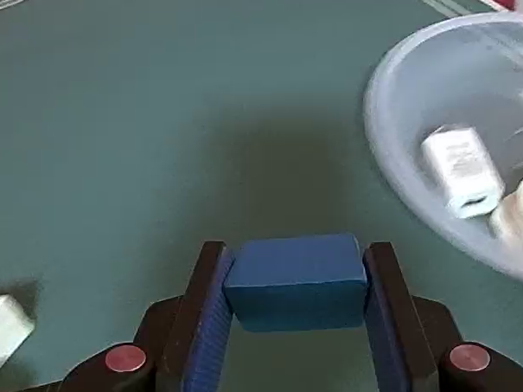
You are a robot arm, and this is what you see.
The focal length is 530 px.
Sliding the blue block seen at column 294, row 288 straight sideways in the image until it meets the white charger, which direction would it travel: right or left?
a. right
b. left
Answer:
a. right
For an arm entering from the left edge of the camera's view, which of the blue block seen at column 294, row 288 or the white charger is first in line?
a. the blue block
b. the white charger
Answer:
a. the blue block
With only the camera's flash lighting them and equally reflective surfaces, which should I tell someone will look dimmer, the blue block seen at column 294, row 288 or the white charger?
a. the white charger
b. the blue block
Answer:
a. the white charger
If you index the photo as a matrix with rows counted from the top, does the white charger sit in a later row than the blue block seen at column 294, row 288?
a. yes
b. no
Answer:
b. no
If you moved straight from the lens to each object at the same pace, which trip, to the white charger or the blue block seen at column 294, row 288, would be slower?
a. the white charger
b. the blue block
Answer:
a. the white charger
